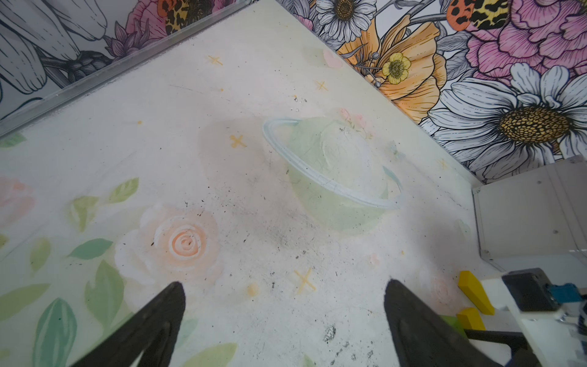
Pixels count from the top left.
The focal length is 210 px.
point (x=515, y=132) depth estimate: 44.6 cm
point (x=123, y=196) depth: 20.6 cm
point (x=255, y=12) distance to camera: 40.7 cm
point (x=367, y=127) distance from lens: 41.2 cm
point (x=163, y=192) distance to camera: 22.2 cm
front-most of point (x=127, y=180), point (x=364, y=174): point (x=127, y=180)
